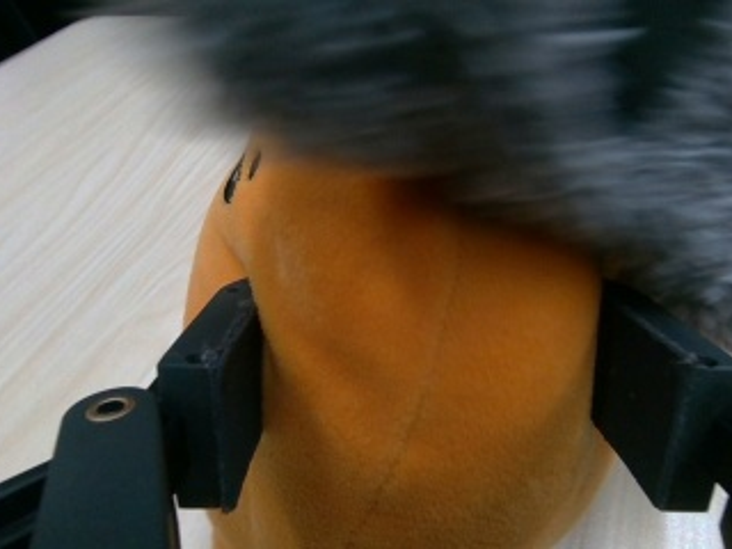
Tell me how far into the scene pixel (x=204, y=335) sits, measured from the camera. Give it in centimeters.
7.5
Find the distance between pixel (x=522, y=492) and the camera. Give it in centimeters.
7.6
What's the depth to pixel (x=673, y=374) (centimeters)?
6.8
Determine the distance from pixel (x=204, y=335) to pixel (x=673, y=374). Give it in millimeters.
68
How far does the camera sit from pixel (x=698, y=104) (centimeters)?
7.0
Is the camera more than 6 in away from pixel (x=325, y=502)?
no
